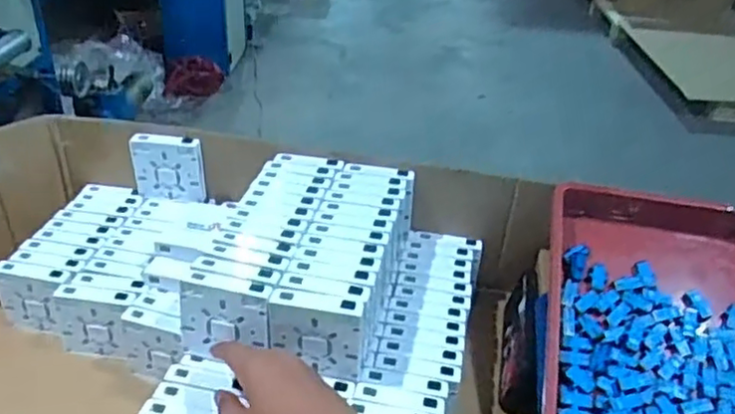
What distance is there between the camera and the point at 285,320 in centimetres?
59.3

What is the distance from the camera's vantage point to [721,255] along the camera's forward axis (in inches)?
28.46

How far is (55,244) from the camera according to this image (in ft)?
2.487

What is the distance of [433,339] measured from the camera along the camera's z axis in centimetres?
67.1

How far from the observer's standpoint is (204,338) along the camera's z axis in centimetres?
61.6

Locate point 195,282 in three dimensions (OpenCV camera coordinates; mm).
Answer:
(-159, 70, 597)

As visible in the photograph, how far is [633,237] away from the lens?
2.504 feet

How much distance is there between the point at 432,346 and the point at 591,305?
0.178m

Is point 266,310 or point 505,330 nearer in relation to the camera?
point 266,310

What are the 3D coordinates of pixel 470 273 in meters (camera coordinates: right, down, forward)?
(0.122, 0.078, 0.759)

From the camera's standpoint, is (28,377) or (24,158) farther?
(24,158)

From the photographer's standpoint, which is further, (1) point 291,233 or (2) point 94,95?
(2) point 94,95

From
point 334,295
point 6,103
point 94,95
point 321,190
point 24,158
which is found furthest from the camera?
point 94,95

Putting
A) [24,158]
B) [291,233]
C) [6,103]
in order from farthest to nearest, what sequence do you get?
[6,103]
[24,158]
[291,233]

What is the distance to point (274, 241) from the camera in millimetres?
650

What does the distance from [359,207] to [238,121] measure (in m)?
2.303

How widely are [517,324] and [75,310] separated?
0.497m

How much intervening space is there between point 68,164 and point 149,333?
317 millimetres

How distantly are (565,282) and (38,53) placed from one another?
195.2 centimetres

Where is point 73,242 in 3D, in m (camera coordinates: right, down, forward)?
(-0.349, 0.042, 0.764)

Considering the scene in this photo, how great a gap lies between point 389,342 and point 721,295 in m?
0.374

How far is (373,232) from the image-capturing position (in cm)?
67.2

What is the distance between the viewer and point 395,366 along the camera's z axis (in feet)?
2.101
